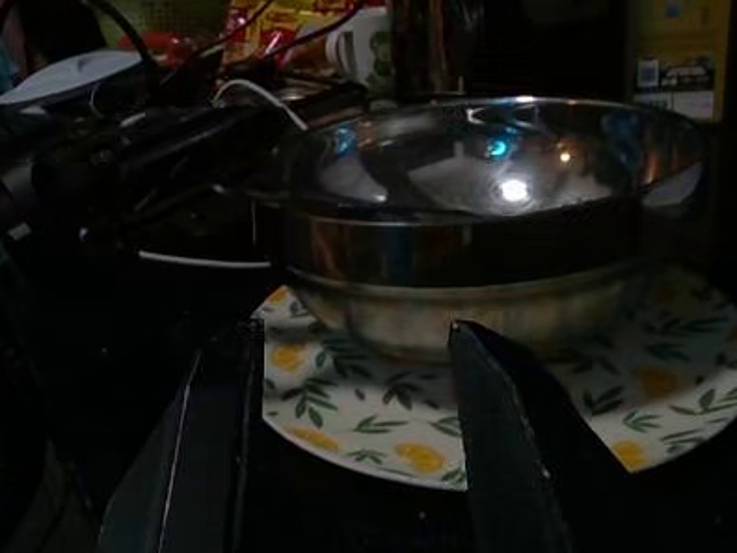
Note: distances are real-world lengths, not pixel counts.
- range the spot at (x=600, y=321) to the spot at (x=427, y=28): 32.8 cm
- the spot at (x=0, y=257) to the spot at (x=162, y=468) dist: 17.8 cm
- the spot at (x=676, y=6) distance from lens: 52.2 cm
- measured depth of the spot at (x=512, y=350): 10.1 cm
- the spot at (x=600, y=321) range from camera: 24.9 cm
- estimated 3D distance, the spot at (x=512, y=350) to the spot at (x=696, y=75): 50.1 cm
